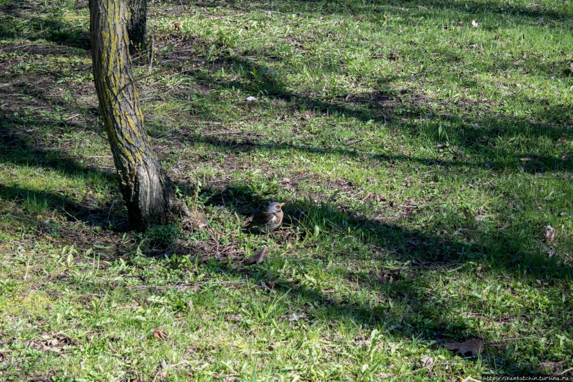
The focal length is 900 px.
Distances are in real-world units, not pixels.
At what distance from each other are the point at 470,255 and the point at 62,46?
10.0 meters

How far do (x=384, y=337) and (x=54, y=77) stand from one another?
9252 millimetres

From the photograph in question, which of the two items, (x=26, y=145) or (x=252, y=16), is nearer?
(x=26, y=145)

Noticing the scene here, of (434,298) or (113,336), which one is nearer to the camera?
(113,336)

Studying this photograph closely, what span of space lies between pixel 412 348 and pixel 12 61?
34.3ft

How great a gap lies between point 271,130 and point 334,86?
7.56ft

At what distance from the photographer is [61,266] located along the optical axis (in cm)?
804

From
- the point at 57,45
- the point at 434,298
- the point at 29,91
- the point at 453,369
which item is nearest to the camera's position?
the point at 453,369

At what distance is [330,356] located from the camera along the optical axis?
6895mm

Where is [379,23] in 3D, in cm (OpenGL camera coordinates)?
(192, 344, -1848)

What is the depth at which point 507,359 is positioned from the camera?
7.01 metres

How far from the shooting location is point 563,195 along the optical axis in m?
10.3

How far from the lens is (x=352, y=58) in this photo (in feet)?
52.1

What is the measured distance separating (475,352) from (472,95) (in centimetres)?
795

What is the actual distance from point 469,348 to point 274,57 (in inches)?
392

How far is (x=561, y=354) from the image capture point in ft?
22.9

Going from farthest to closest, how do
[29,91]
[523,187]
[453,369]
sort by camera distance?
1. [29,91]
2. [523,187]
3. [453,369]

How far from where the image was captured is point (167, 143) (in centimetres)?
1213

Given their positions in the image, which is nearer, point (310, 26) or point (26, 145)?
point (26, 145)

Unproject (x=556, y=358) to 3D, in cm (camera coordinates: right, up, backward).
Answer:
(210, -130, -697)

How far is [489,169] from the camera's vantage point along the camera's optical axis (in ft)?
37.5

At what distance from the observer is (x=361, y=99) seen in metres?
14.3

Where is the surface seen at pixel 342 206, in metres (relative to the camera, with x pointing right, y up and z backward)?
(0.64, -0.18, -10.26)
